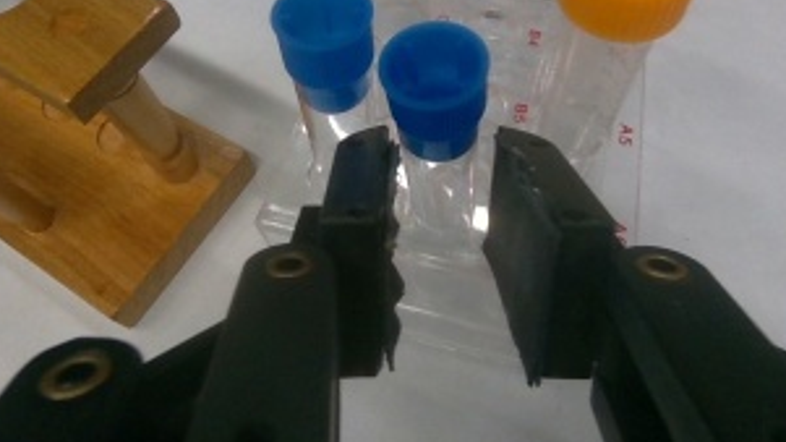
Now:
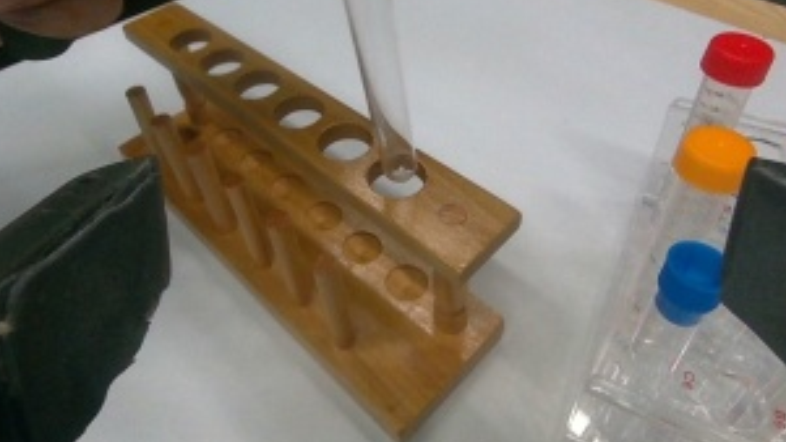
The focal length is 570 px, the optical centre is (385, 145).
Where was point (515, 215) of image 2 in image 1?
[160, 5]
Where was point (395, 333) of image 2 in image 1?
[106, 197]
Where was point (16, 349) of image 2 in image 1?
on the gripper
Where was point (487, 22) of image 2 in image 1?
out of view
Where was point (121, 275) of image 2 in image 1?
on the gripper
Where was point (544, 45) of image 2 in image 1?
out of view
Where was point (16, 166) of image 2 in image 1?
out of view
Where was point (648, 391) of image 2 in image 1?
hidden
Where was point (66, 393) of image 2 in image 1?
on the gripper
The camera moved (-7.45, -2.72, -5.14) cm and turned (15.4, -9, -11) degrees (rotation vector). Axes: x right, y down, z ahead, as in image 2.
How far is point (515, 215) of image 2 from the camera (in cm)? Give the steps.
In image 1: (160, 5)
Lens distortion: small
Corrected for the turn = (160, 5) rotated by (-15.4, 9, 11) degrees = (278, 134)
Shift in x = 278 - 515 = -237 px
Pixels from centre = 278 - 385 = -107 px
Depth = (focal length × move right - pixels from centre × move ahead) / shift = (570 × (-7.45) - (-107) × (-5.14)) / (-237) = (-4246.5 - 549.98) / (-237) = -4796.48 / (-237) = 20.2 cm
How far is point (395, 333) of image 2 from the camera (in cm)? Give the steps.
In image 1: (106, 197)
Lens distortion: small
Corrected for the turn = (106, 197) rotated by (-15.4, 9, 11) degrees = (180, 303)
Shift in x = 180 - 395 = -215 px
Pixels from centre = 180 - 385 = -205 px
Depth = (focal length × move right - pixels from centre × move ahead) / shift = (570 × (-7.45) - (-205) × (-5.14)) / (-215) = (-4246.5 - 1053.7) / (-215) = -5300.2 / (-215) = 24.7 cm
